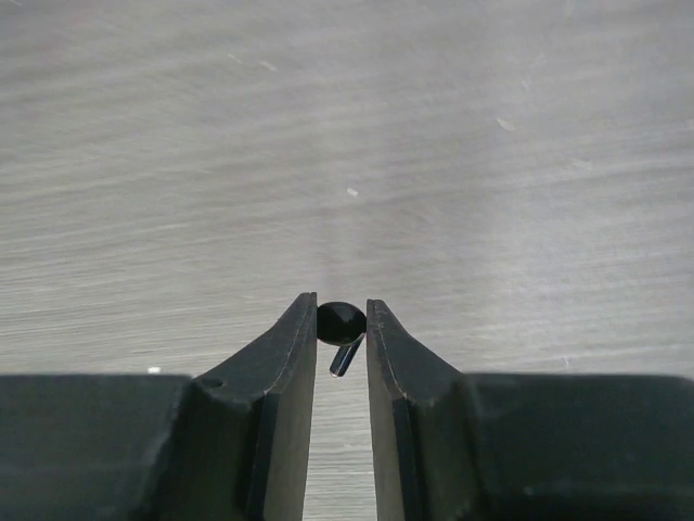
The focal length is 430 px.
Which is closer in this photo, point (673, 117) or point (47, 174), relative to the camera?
point (673, 117)

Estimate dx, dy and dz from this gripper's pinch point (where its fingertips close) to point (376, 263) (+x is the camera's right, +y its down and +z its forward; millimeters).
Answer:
(20, -16, 105)

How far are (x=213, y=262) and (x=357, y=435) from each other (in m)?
0.141

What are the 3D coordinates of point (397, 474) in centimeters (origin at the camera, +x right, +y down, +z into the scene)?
(0.8, 3.5, 6.8)

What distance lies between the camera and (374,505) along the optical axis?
0.266 meters

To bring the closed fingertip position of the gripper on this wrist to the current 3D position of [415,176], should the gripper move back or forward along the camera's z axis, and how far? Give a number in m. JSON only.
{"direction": "forward", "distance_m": 0.098}

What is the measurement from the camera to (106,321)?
27.7 centimetres

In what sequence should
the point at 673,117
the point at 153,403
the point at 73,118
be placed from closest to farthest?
the point at 153,403
the point at 673,117
the point at 73,118

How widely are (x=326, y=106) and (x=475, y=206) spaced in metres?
0.105

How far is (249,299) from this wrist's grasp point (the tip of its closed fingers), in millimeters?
130

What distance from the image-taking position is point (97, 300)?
276 mm

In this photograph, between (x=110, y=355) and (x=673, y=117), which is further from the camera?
(x=110, y=355)

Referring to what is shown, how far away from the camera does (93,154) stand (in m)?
0.270

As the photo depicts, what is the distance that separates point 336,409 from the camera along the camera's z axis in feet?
0.866

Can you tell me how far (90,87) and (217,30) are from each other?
90 mm

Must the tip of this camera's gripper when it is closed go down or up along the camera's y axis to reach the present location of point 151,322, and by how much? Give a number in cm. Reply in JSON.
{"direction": "down", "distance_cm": 2.3}

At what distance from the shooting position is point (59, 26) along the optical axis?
26.7cm

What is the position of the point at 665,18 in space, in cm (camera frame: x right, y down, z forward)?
(17.2, -13.1, 22.9)

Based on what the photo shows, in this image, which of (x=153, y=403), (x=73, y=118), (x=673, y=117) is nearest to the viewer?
(x=153, y=403)

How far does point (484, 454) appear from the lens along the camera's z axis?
1.46 inches

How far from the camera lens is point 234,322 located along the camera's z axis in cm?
26.7

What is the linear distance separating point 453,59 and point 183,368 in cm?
25.1

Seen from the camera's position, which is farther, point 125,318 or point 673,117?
point 125,318

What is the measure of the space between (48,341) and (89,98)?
163 millimetres

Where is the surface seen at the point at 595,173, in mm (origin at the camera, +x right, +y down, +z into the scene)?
(139, -49, 236)

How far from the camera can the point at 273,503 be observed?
77 mm

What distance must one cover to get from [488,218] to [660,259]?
98 mm
